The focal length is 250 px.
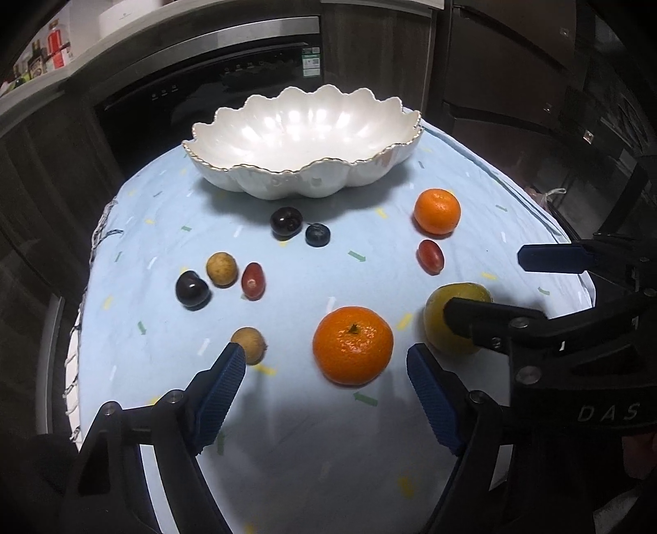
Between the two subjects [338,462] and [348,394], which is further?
[348,394]

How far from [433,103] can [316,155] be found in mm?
585

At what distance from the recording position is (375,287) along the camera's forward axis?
0.607 feet

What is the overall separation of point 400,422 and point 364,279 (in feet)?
0.348

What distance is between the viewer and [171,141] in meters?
0.487

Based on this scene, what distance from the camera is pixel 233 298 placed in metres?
0.184

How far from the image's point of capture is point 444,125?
0.588 m

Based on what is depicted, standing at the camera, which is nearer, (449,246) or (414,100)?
(449,246)

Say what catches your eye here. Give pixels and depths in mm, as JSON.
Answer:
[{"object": "green-yellow citrus", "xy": [437, 316], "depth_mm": 132}, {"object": "blueberry", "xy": [317, 235], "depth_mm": 206}, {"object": "light blue cloth", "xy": [288, 431], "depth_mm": 128}, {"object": "white scalloped bowl", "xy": [304, 136], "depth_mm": 328}]

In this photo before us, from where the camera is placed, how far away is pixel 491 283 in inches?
7.06

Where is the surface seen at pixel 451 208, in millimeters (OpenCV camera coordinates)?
(109, -62, 192)

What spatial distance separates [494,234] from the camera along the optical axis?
210 millimetres

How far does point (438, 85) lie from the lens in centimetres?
51.8

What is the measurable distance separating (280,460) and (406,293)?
0.143 meters

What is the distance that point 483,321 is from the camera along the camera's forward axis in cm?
8.7

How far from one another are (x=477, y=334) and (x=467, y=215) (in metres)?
0.189

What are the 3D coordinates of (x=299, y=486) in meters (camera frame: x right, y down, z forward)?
(-0.015, 0.118, 0.108)

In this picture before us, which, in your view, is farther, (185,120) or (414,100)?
(414,100)
